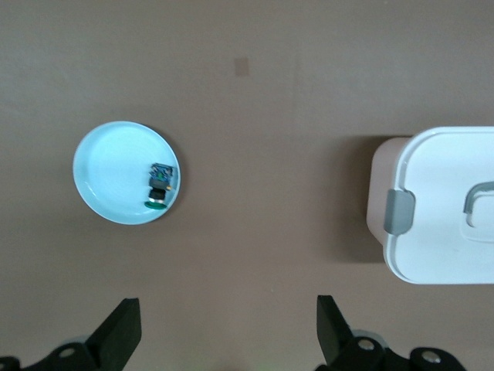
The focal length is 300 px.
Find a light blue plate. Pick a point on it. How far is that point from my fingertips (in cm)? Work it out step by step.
Where the fingertips would meet: at (230, 302), depth: about 16.4 cm
Light blue plate: at (116, 156), depth: about 53.1 cm
Ahead = object depth - fingertip depth = 53.1 - 16.4 = 36.7 cm
Right of the fingertips: about -22.7 cm
Down from the fingertips: about -12.0 cm
Total distance = sqrt(ahead^2 + right^2 + down^2) = sqrt(36.7^2 + (-22.7)^2 + (-12.0)^2) = 44.8 cm
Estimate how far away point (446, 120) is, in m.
0.55
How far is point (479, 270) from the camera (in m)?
0.45
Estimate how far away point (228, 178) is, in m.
0.55
